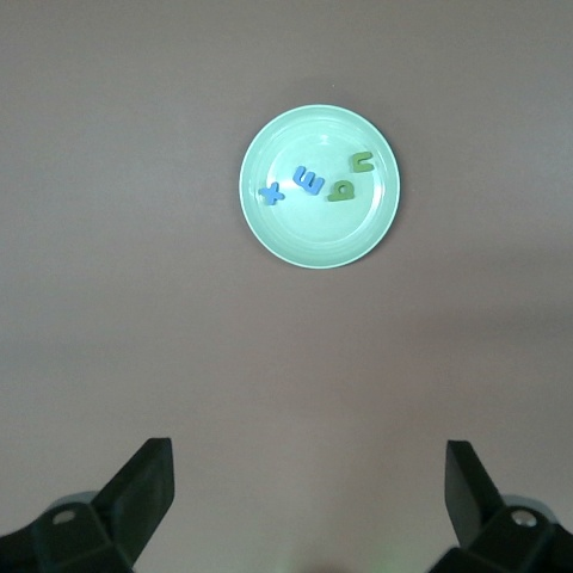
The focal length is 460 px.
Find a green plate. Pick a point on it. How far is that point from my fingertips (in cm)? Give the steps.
Where the fingertips would meet: pixel (309, 466), depth ≈ 16.4 cm
Green plate: pixel (319, 182), depth ≈ 59.0 cm
Forward = object depth - fingertip depth = 59.0 - 16.4 = 42.6 cm
Right of the fingertips ≈ -1.4 cm
Down from the fingertips ≈ -20.2 cm
Total distance = √(forward² + right² + down²) = √(42.6² + (-1.4)² + (-20.2)²) = 47.2 cm
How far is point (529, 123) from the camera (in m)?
0.570
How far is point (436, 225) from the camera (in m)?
0.597
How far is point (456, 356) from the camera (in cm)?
62.6
